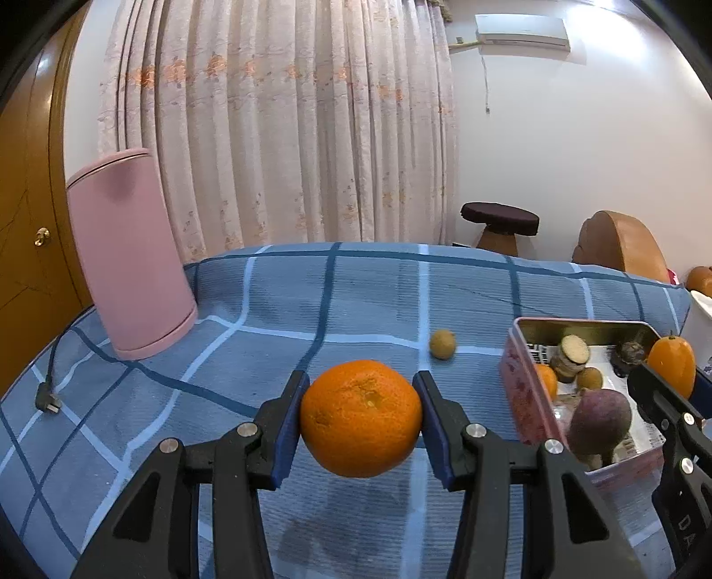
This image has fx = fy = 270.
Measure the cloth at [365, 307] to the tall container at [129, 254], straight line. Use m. 0.263
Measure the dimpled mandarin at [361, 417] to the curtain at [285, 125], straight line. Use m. 1.189
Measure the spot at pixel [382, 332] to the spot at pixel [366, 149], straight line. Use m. 1.302
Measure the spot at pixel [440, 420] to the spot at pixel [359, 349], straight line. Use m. 0.174
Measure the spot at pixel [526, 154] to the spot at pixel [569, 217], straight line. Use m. 0.651
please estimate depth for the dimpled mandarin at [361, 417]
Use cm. 8.4
